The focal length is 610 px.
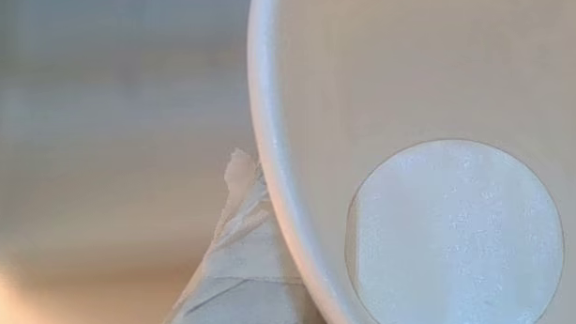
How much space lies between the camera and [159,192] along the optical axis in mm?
229

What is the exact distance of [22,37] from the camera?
25.4cm

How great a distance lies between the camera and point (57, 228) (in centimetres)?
24.2

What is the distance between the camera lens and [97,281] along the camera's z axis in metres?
0.280

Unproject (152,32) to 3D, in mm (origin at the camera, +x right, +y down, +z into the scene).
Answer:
(-49, -49, 242)

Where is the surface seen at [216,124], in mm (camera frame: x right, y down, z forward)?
(-24, -14, 229)

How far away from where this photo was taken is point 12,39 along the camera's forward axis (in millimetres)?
255

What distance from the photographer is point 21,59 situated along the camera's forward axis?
0.827ft

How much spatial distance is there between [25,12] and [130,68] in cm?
4.9

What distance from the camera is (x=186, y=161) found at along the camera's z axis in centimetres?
22.9

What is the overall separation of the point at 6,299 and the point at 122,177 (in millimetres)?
95

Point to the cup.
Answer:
(506,138)

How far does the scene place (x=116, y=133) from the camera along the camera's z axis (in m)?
0.236
